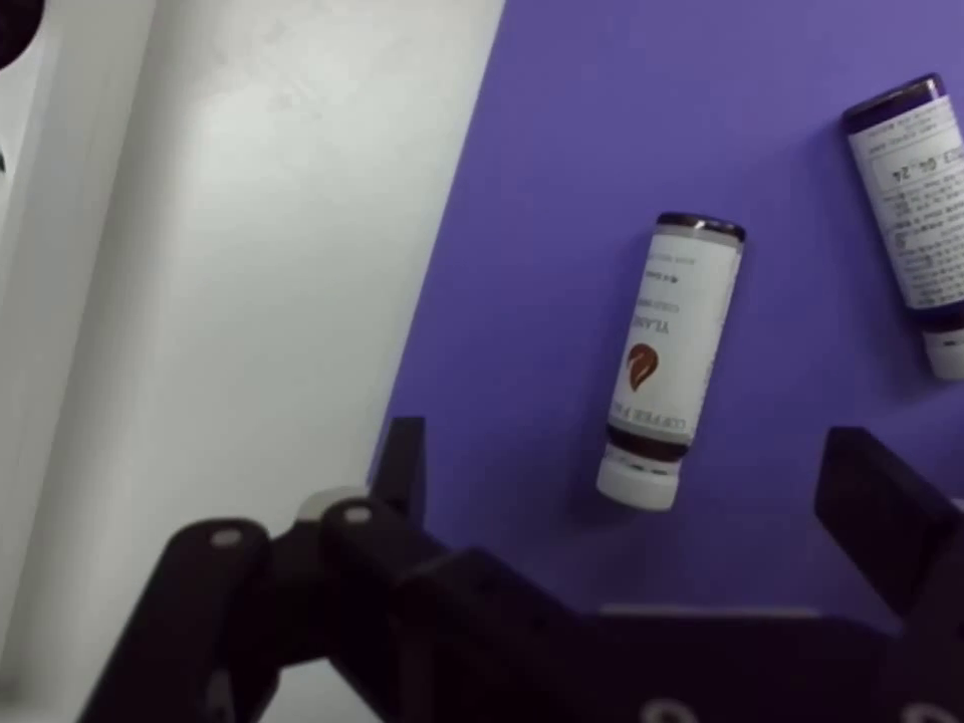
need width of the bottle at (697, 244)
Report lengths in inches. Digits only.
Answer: 0.9
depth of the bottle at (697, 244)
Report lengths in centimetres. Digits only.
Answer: 18.8
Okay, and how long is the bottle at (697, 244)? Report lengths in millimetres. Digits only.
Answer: 79
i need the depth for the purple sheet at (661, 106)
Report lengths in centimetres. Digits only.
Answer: 20.7
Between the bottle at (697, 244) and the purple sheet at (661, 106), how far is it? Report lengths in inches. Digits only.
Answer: 1.8
